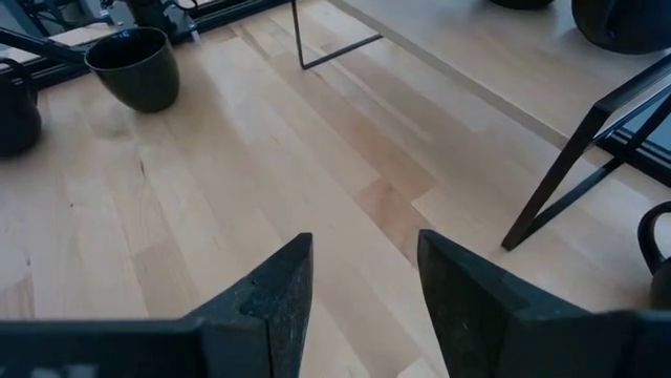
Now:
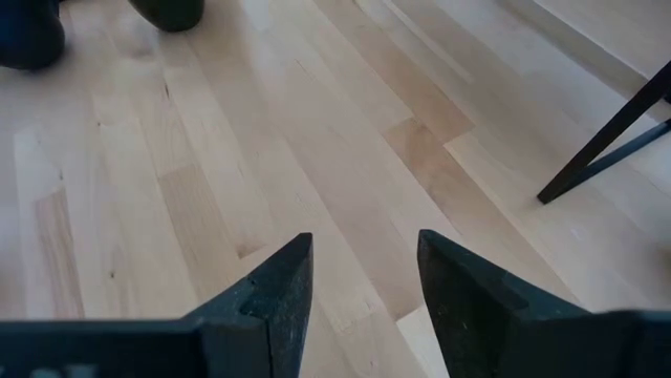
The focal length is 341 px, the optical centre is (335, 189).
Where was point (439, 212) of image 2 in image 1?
[413, 270]
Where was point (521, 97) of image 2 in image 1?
[476, 153]
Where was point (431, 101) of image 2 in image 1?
[395, 162]
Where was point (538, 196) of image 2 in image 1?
[502, 244]
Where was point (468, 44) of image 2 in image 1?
[423, 109]
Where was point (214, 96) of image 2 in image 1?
[189, 170]
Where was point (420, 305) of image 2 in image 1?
[403, 366]
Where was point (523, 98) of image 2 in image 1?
[478, 153]
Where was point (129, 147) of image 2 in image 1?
[103, 227]
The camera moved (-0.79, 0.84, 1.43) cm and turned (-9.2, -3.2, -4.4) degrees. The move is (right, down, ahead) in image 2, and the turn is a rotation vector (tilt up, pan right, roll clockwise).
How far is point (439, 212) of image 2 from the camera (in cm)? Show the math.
In image 1: (413, 270)
Lens distortion: small
Corrected for the turn = (413, 270) rotated by (9.2, 3.2, 4.4) degrees = (427, 221)
Disparity in x = 427 - 439 = -12 px
Pixels from centre = 427 - 335 = 92 px
Depth = (focal length × move right - pixels from centre × move ahead) / disparity = (341 × (-0.79) - 92 × 1.43) / (-12) = (-269.39 - 131.56) / (-12) = -400.95 / (-12) = 33.4 cm
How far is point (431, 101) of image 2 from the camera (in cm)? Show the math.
In image 1: (395, 162)
Lens distortion: small
Corrected for the turn = (395, 162) rotated by (9.2, 3.2, 4.4) degrees = (421, 111)
Disparity in x = 421 - 431 = -10 px
Pixels from centre = 421 - 335 = 86 px
Depth = (focal length × move right - pixels from centre × move ahead) / disparity = (341 × (-0.79) - 86 × 1.43) / (-10) = (-269.39 - 122.98) / (-10) = -392.37 / (-10) = 39.2 cm
